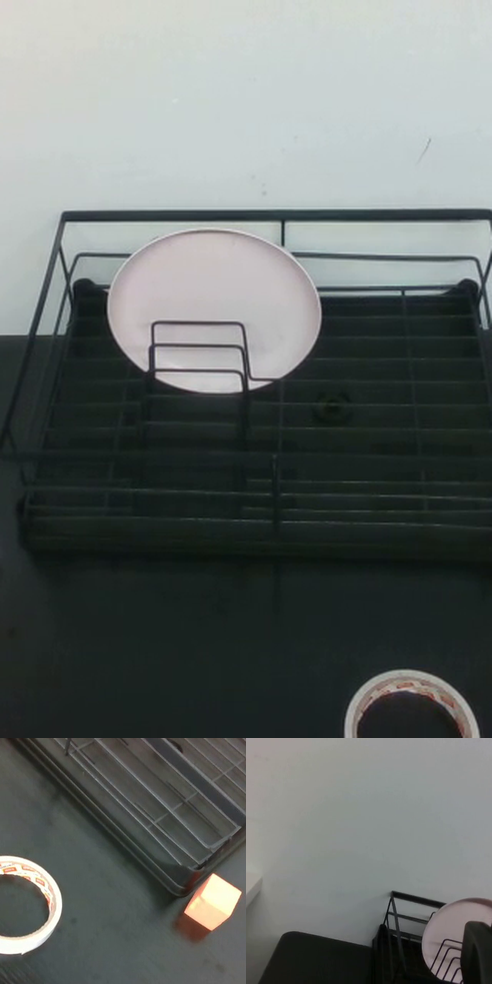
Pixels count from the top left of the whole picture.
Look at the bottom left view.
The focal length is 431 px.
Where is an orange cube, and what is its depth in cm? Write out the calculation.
Position in the image: (212, 902)
Edges: (200, 924), (227, 881)
Span in pixels = √((227 − 200)² + (924 − 881)²) = 51 px
Physical span ≈ 5.3 cm
Distance from the camera = focal length × physical span ÷ span in pixels = 431 × 5.3 ÷ 51 = 44.8 cm
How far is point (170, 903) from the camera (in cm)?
46.8
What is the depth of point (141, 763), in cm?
54.4
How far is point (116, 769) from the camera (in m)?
0.523
